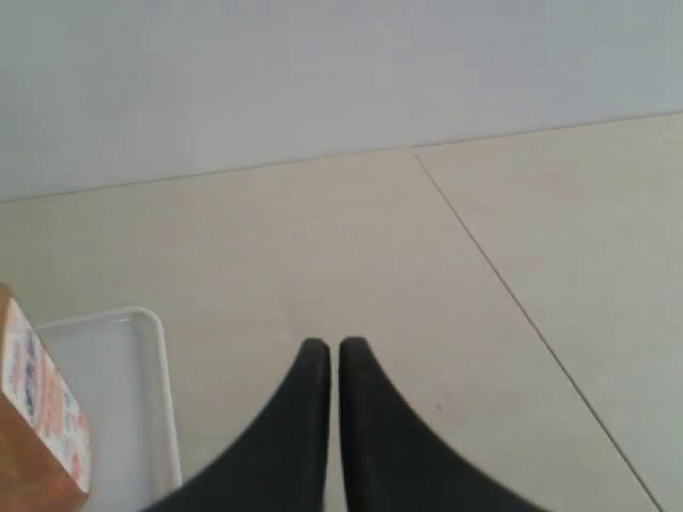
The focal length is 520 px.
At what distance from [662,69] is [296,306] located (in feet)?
2.215

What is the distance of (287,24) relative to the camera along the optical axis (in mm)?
576

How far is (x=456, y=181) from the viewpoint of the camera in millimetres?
726

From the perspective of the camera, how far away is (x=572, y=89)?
781 mm

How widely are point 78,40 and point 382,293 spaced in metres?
0.404

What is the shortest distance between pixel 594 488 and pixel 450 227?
318 millimetres

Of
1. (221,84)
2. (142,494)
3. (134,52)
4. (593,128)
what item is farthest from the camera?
(593,128)

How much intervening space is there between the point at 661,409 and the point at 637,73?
1.713 feet

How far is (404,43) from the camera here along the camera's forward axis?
639mm

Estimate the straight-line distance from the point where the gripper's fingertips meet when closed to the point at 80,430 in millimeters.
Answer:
382

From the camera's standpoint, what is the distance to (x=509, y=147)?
0.791 m

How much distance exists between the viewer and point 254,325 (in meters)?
0.541

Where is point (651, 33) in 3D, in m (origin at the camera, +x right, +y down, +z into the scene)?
(0.438, -0.281, 0.744)

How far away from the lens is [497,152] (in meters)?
0.781

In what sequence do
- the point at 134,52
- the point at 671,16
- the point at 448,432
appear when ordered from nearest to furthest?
the point at 448,432
the point at 134,52
the point at 671,16

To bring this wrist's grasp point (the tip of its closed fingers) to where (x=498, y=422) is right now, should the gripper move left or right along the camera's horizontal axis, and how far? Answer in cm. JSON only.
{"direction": "right", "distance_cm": 14.6}

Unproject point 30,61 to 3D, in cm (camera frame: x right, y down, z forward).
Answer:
(-30.7, -17.1, 52.7)

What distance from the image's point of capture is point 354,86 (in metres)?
0.664

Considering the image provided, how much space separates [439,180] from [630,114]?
38.2 centimetres

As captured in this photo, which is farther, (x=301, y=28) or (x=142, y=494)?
(x=301, y=28)

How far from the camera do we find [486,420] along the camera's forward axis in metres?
0.485

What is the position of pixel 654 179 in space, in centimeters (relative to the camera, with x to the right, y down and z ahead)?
(44.9, -7.7, 75.7)

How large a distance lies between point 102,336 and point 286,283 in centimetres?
19.0

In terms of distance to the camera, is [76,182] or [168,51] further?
[76,182]

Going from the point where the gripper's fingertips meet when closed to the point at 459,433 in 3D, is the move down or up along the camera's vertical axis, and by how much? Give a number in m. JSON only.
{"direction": "down", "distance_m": 0.148}

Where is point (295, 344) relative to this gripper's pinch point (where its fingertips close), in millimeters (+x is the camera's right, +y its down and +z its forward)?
(-44, 79, 410)

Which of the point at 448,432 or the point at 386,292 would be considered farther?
the point at 386,292
